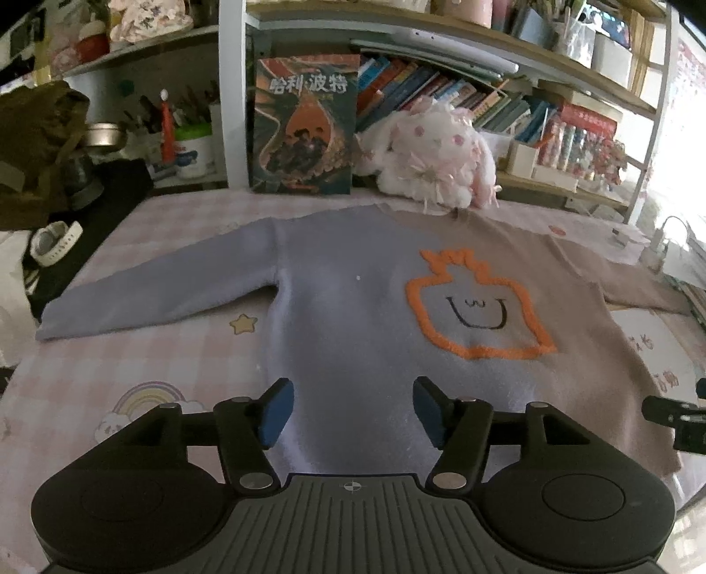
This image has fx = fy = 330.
[request] What distance separates the spot at pixel (x=138, y=454) from the camera?
[reply] roughly 6.0cm
[request] Along the viewing direction, how far away is the spot at pixel (x=234, y=231)?
[reply] roughly 37.9cm
[request] How far is the spot at pixel (x=138, y=454) to the spot at pixel (x=103, y=313)?
[reply] roughly 30.5cm
